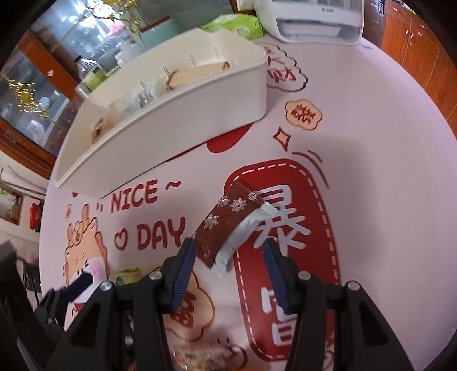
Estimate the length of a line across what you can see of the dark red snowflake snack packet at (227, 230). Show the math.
Real span: about 7.9 cm
Edge pixels: (201, 260), (258, 195)
Span in the image = sqrt((258 - 201)^2 + (260 - 195)^2) = 86 px
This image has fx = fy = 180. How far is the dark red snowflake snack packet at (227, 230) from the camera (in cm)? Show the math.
Depth = focal length * real span / span in the image = 180 * 7.9 / 86 = 16.5 cm
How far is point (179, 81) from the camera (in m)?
0.261
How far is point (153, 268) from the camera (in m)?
0.170
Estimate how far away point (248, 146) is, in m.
0.190
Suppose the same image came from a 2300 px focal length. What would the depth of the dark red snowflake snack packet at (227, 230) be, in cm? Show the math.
Depth = focal length * real span / span in the image = 2300 * 7.9 / 86 = 211.3 cm
